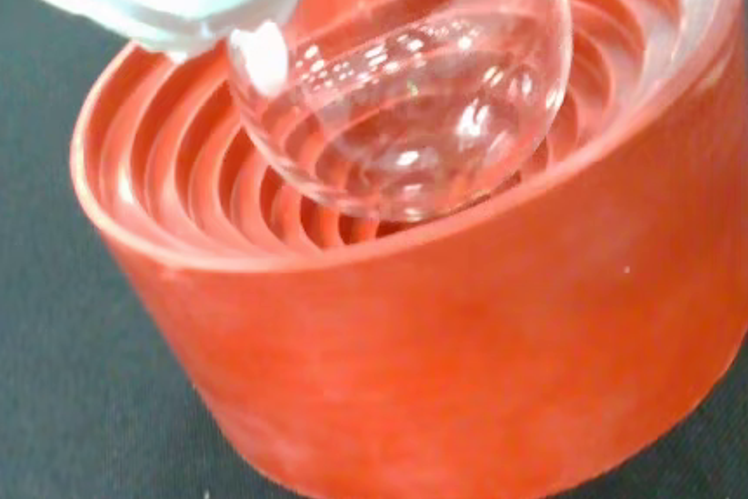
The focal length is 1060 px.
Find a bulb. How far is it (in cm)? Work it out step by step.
Location: (399, 99)
Edge pixels: (230, 80), (566, 80)
Size in pixels = 566 - 230 = 336 px
Real size: about 4.7 cm
Depth = focal length * real size / size in pixels = 1060 * 4.7 / 336 = 14.8 cm
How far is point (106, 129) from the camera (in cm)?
16.7
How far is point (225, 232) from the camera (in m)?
0.159
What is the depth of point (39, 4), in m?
0.333
